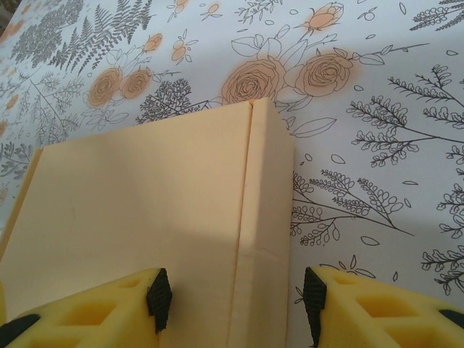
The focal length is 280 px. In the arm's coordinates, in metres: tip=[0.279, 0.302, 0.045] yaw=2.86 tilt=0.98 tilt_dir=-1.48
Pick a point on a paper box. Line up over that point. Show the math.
Paper box: pixel (185, 193)
Spot straight below the gripper: (237, 281)
Gap right in the picture ≈ -0.015 m
Gap up in the picture ≈ 0.031 m
Picture right, in the arm's axes = (cos(yaw), sin(yaw)) = (cos(2.86), sin(2.86)) = (-0.961, 0.278)
Picture up, in the arm's axes = (-sin(yaw), cos(yaw)) = (-0.278, -0.961)
Move = gap right · picture right + gap up · picture up = -0.015 · (-0.961, 0.278) + 0.031 · (-0.278, -0.961) = (0.006, -0.034) m
Goal = tip + move = (0.279, 0.302) + (0.006, -0.034) = (0.285, 0.268) m
Distance to move = √(0.006² + (-0.034)²) = 0.035 m
Lined up before moving (within 0.02 m)? 0.035 ≥ 0.02, so no
